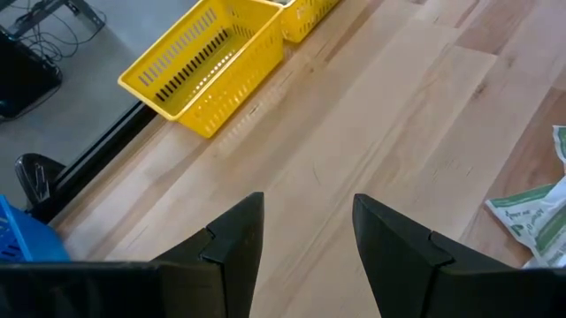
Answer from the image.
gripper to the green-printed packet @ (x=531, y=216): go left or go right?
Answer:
right
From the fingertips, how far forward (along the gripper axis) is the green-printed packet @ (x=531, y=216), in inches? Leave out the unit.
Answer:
2.3
